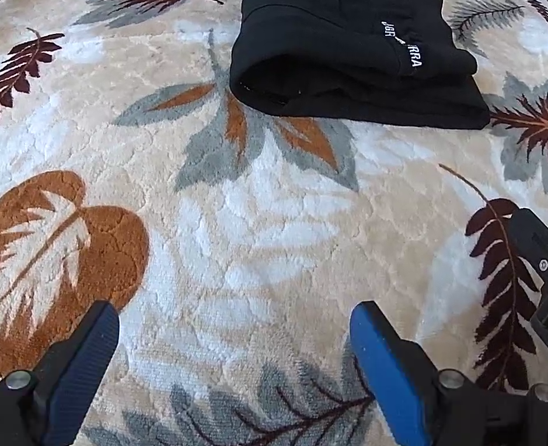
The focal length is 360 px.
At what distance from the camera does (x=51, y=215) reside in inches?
6.80

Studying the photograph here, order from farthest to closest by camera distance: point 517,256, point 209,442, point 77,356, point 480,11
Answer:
point 480,11
point 517,256
point 209,442
point 77,356

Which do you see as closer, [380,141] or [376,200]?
[376,200]

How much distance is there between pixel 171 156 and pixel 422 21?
21.8 cm

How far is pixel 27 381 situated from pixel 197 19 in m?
0.298

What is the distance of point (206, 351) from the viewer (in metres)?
0.149

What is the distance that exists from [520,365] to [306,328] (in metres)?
0.129

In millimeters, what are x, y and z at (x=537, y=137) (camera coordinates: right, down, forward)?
(234, -70, 246)

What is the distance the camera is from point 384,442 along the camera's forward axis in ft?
0.444

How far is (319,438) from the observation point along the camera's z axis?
0.135 m

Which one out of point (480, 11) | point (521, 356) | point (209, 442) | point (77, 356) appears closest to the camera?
point (77, 356)

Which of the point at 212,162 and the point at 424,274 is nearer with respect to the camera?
the point at 424,274

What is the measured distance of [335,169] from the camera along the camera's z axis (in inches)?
8.19

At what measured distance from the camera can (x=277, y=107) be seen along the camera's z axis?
224mm

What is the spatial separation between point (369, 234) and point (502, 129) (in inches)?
6.67

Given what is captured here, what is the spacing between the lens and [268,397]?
0.142 m

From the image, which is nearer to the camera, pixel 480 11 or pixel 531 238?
pixel 531 238

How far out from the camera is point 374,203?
0.198 meters

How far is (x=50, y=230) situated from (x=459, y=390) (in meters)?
0.196

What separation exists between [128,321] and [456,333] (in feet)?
0.530

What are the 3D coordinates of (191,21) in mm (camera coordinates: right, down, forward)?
(-68, -173, 268)

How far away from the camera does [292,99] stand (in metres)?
0.226

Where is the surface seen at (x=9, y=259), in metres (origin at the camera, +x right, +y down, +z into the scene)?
(-0.142, 0.021, 0.156)
